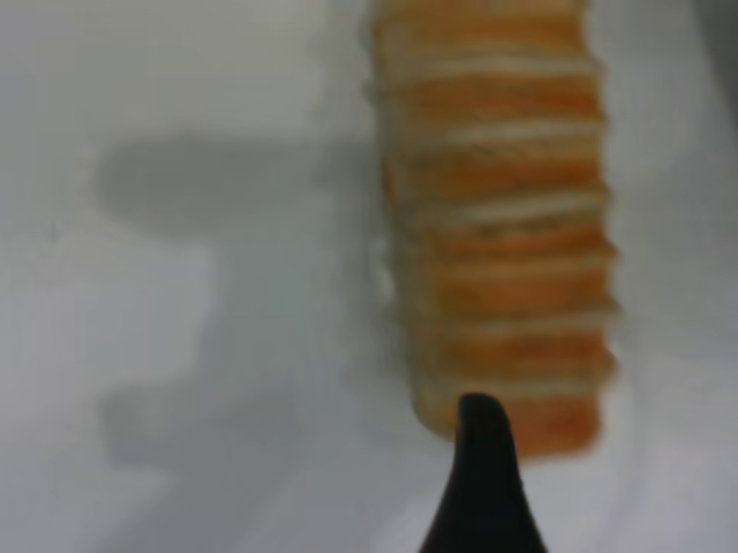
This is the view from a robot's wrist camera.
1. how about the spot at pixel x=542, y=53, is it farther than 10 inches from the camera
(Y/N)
N
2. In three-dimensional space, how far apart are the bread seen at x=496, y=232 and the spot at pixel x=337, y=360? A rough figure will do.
Roughly 3 inches
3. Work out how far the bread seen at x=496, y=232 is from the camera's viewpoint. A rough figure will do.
Roughly 7 inches
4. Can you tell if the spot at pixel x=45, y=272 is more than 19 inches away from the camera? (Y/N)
N
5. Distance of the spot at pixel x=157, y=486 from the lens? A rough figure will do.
Roughly 9 inches
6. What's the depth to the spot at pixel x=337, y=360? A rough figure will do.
Roughly 9 inches
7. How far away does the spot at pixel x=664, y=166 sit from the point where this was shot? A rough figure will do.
Roughly 9 inches
